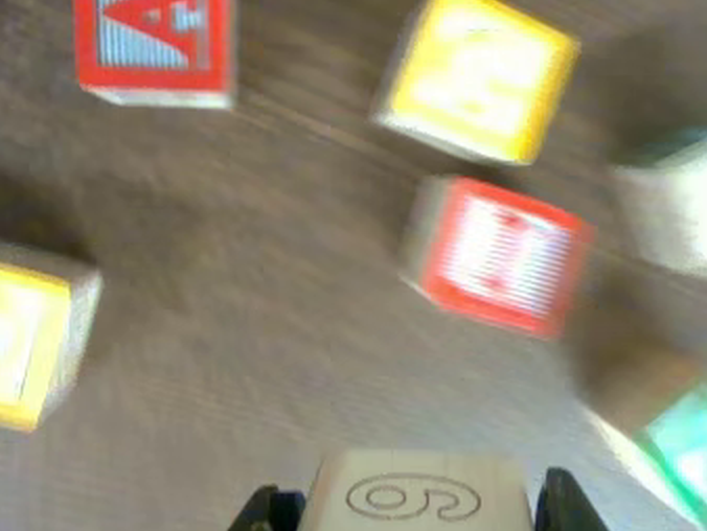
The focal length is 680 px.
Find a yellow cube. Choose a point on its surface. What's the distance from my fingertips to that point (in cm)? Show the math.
Where the fingertips would meet: at (390, 526), depth ≈ 9.5 cm
Yellow cube: at (484, 65), depth ≈ 14.8 cm
Forward = object depth - fingertip depth = 14.8 - 9.5 = 5.3 cm
Right of the fingertips ≈ 2.0 cm
Down from the fingertips ≈ -8.2 cm
Straight-line distance = √(forward² + right² + down²) = √(5.3² + 2.0² + (-8.2)²) = 10.0 cm
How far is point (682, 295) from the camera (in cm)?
19.7
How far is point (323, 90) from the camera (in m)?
0.172
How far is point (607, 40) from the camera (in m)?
0.183
